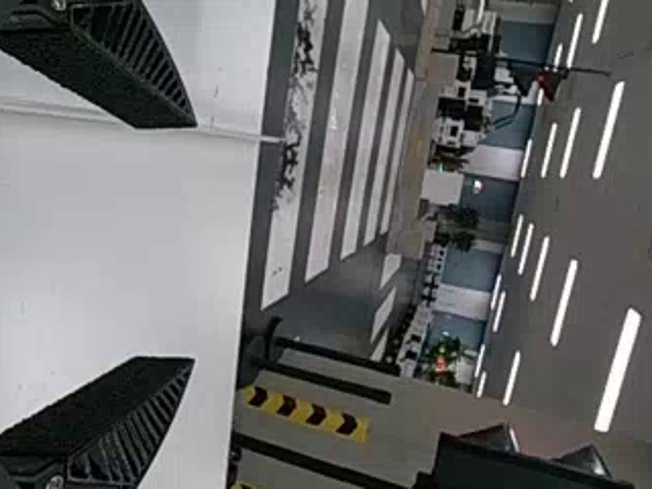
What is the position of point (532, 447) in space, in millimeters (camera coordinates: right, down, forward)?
(1224, 1202, 2530)

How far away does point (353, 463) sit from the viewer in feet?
8.479

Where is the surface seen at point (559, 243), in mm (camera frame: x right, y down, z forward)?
(3906, -17, 7141)

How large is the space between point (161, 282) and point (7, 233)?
209 mm

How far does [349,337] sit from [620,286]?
119.21 inches

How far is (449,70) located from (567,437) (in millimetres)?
5263

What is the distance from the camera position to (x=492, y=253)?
11.517m

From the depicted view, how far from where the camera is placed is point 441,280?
11.949 metres

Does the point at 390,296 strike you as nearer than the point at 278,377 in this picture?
No

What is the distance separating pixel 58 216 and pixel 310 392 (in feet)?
8.455

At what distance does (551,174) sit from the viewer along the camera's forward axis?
9034 millimetres

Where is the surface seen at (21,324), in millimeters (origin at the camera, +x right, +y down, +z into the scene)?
(-264, 70, 398)

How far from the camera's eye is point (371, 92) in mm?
4185

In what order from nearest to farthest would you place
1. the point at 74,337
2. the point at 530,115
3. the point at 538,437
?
the point at 74,337 → the point at 538,437 → the point at 530,115

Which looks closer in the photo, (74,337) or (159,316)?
(74,337)

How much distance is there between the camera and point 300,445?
267.9 centimetres

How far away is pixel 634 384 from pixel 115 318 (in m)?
4.169

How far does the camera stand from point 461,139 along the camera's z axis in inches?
356.28

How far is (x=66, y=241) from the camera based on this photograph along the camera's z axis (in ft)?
1.390

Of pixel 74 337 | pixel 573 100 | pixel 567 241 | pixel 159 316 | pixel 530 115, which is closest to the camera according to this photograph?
pixel 74 337

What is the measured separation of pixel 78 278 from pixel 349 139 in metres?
3.494

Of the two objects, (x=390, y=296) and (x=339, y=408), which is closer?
(x=339, y=408)

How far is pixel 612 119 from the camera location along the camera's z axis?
5479mm
